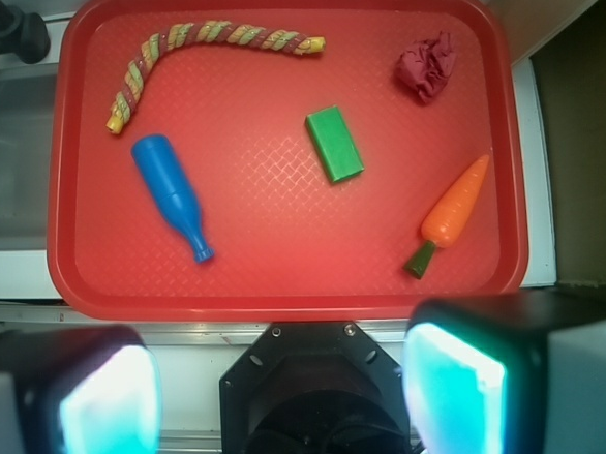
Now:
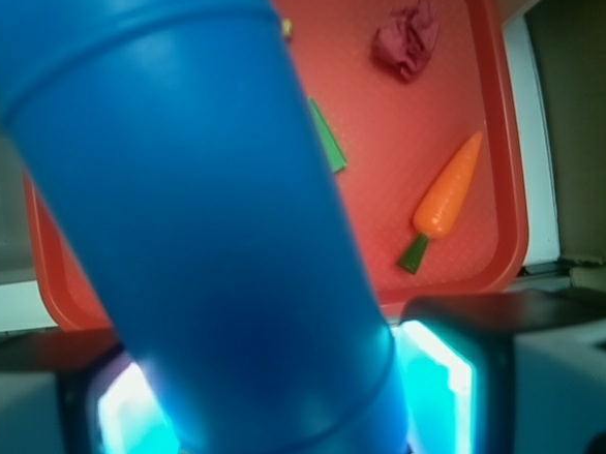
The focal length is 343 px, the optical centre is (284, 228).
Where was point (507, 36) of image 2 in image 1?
[514, 75]
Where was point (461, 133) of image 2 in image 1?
[470, 155]
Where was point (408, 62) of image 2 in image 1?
[427, 85]
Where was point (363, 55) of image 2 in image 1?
[385, 77]
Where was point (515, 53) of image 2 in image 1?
[521, 92]
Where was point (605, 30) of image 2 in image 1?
[604, 70]
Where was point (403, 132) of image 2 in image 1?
[417, 148]
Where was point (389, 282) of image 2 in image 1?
[393, 288]
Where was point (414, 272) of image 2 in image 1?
[419, 277]
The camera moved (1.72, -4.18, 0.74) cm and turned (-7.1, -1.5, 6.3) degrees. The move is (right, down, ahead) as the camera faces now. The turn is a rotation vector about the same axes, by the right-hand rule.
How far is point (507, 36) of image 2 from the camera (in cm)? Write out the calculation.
Same point in image 1: (514, 75)
Lens distortion: too large to triangulate
Depth ~ 28.3 cm
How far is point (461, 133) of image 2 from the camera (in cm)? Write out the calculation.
Same point in image 1: (470, 155)
Lens distortion: small
Without the rotation = (470, 155) rotated by (7.1, 1.5, -6.3) degrees = (477, 86)
Shift in y = 86 - 133 = -47 px
Pixels from centre = 86 - 228 = -142 px
Depth = (focal length * move down - pixels from centre * move ahead) / shift = (343 * (-4.18) - (-142) * 0.74) / (-47) = (-1433.74 - (-105.08)) / (-47) = -1328.66 / (-47) = 28.3 cm
